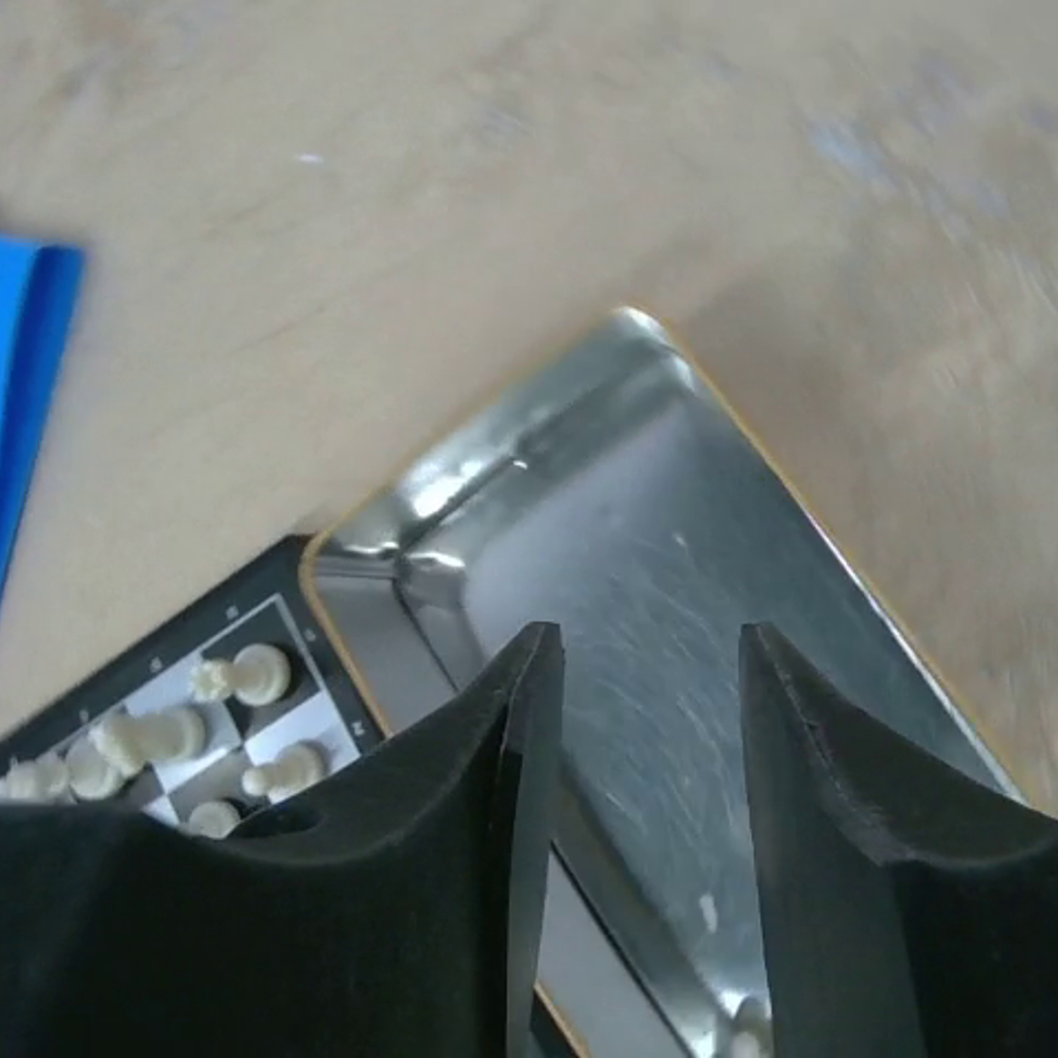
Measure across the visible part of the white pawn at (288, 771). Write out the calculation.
Real size ≈ 2.2 cm
Edge pixels: (248, 794), (321, 754)
Size in pixels = √((321 − 248)² + (794 − 754)²) = 83 px
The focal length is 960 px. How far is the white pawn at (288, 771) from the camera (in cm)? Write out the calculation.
Distance = focal length × real size / size in pixels = 960 × 2.2 / 83 = 25.4 cm
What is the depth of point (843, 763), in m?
0.089
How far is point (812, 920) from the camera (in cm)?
7.9
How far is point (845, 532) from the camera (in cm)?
26.5
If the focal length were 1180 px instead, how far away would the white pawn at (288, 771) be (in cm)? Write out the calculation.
Distance = focal length × real size / size in pixels = 1180 × 2.2 / 83 = 31.3 cm
